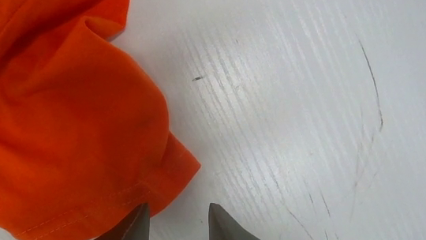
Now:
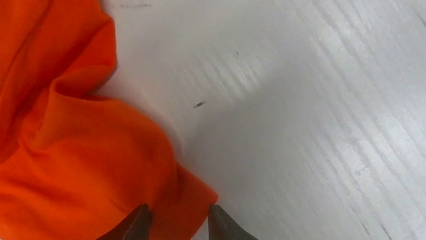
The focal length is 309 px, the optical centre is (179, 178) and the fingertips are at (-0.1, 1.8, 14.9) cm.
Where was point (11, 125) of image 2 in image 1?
out of view
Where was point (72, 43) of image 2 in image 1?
out of view
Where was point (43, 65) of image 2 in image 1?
[62, 3]
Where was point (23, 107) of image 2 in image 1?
[18, 45]
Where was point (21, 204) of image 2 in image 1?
out of view
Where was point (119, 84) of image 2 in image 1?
[125, 44]
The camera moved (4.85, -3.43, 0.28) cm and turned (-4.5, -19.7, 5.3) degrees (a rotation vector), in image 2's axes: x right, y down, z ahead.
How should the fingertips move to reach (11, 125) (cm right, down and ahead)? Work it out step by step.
In image 1: out of view, so can't triangulate
Depth by eye ≈ 15.4 cm
Right of the camera = (x − centre x) × depth ÷ focal length = (11 − 179) × 15.4 ÷ 309 = -8.4 cm
Down from the camera = (y − centre y) × depth ÷ focal length = (125 − 178) × 15.4 ÷ 309 = -2.6 cm
From the fingertips = (right, down, depth) − fingertips = (-8.4, -2.6, 15.4) − (-0.1, 1.8, 14.9) = (-8.3, -4.4, 0.5) cm
If I closed now, would that point be between the fingertips? no
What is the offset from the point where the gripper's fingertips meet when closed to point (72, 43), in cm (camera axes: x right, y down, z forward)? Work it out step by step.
In image 1: out of view, so can't triangulate
Depth by eye ≈ 13.6 cm
Right of the camera = (x − centre x) × depth ÷ focal length = (72 − 179) × 13.6 ÷ 309 = -4.7 cm
Down from the camera = (y − centre y) × depth ÷ focal length = (43 − 178) × 13.6 ÷ 309 = -5.9 cm
From the fingertips = (right, down, depth) − fingertips = (-4.7, -5.9, 13.6) − (-0.1, 1.8, 14.9) = (-4.6, -7.7, -1.3) cm
If I closed now, would that point be between the fingertips? no
